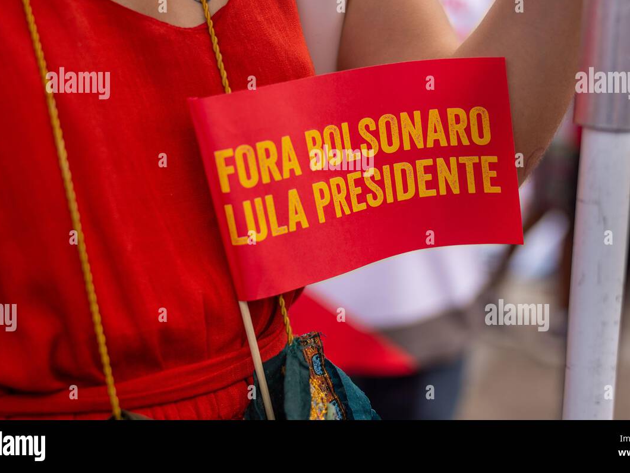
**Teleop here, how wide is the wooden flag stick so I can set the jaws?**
0.006 metres

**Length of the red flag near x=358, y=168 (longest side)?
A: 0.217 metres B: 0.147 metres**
A

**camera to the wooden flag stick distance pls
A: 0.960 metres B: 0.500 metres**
A

